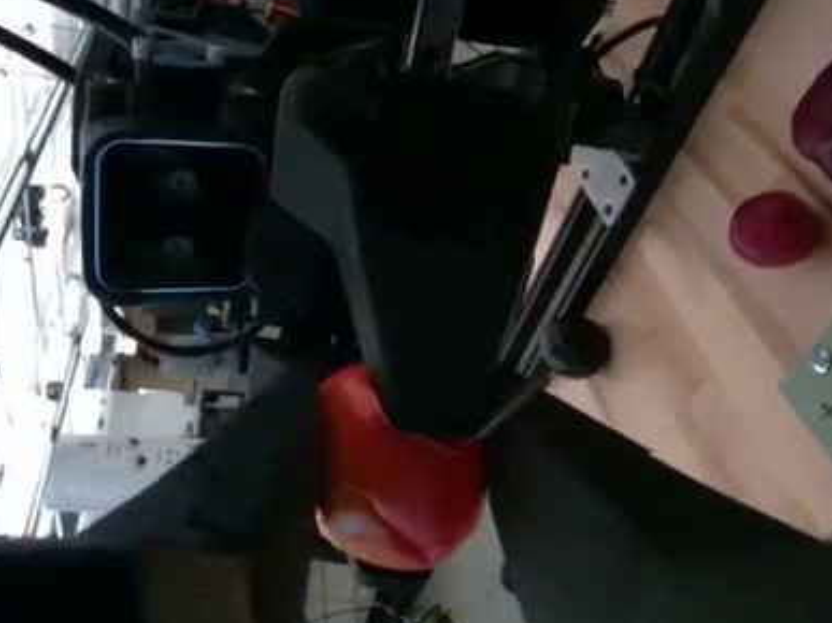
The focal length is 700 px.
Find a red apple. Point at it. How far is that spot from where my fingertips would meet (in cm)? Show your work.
Where the fingertips would meet: pixel (401, 395), depth ≈ 11.0 cm
Red apple: pixel (777, 226), depth ≈ 40.1 cm
Forward = object depth − fingertip depth = 40.1 − 11.0 = 29.1 cm
Right of the fingertips ≈ 24.6 cm
Down from the fingertips ≈ -4.6 cm
Distance = √(forward² + right² + down²) = √(29.1² + 24.6² + (-4.6)²) = 38.4 cm
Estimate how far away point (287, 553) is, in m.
0.072
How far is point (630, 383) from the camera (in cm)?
57.9
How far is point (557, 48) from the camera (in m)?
0.158
